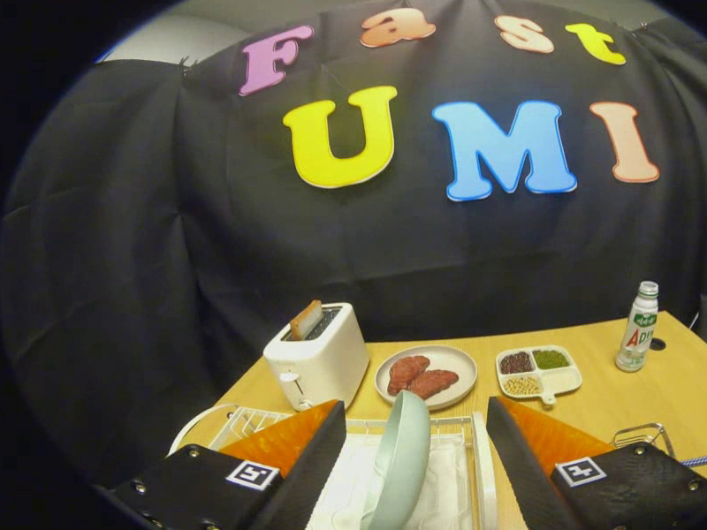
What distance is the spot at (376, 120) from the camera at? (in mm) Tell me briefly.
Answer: About 656 millimeters.
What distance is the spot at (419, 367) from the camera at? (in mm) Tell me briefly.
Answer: About 506 millimeters.
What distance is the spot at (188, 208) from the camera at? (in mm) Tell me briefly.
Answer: About 858 millimeters.
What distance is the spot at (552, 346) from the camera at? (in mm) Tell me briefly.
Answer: About 446 millimeters.
